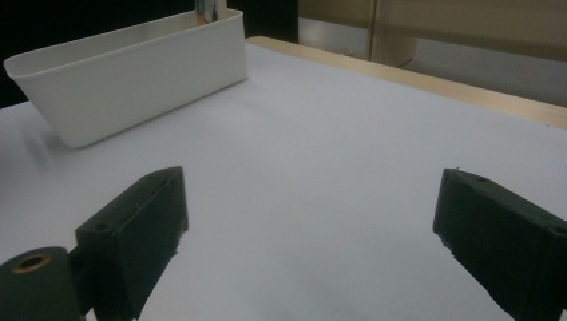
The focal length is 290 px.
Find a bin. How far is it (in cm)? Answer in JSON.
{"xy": [133, 80], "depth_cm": 34.4}
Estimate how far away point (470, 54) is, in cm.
211.3
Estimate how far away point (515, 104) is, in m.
0.377
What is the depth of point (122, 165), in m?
0.312
